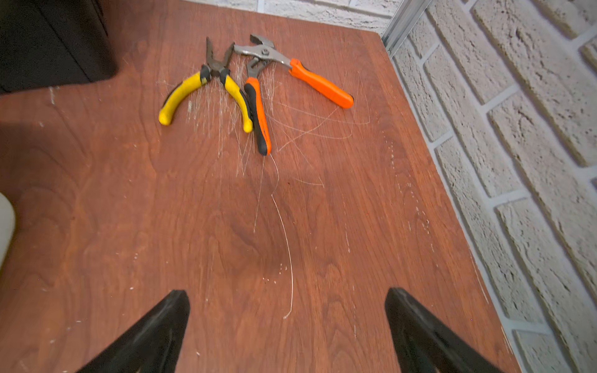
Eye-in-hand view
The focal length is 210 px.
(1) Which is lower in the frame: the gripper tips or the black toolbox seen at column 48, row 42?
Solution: The gripper tips.
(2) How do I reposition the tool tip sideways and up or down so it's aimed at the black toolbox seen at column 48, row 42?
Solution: 226 millimeters left, 112 millimeters up.
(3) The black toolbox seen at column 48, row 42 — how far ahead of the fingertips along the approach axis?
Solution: 163 millimeters.
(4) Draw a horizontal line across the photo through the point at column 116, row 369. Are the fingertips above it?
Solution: Yes.
